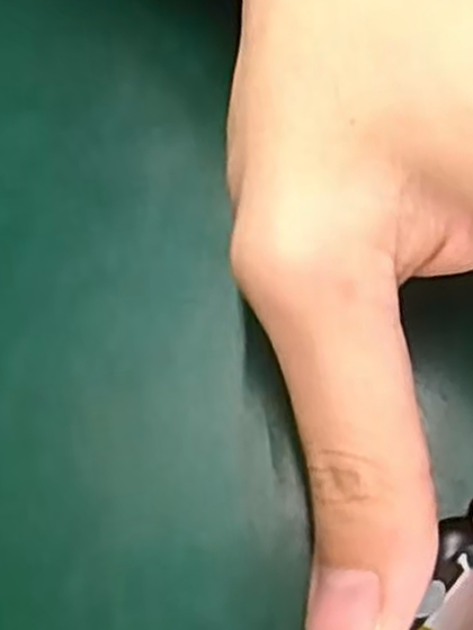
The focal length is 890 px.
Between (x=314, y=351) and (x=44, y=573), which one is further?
(x=44, y=573)

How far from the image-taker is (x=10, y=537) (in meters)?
0.185

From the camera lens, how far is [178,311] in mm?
194

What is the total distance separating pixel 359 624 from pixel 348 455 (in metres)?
0.026

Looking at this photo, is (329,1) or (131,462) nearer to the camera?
(329,1)

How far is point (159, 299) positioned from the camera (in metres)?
0.196

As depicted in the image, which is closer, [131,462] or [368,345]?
[368,345]

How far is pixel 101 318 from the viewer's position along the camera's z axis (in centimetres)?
19.7

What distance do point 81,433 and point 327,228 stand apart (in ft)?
0.258

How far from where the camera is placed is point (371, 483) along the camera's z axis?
0.139 meters

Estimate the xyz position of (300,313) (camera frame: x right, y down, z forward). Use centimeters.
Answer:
(1.0, 0.0, 13.8)

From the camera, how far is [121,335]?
19.4cm

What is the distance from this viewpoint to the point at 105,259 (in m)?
0.202

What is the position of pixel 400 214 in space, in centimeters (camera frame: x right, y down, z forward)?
(2.6, -1.6, 14.0)

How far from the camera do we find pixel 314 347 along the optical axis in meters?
0.139

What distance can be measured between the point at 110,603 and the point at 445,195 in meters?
0.104

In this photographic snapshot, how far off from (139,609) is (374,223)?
0.092 m

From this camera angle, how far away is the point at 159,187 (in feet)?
0.667

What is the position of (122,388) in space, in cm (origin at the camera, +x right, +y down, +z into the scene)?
(-2.3, 1.5, 19.0)

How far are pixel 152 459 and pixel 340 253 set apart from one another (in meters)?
0.071
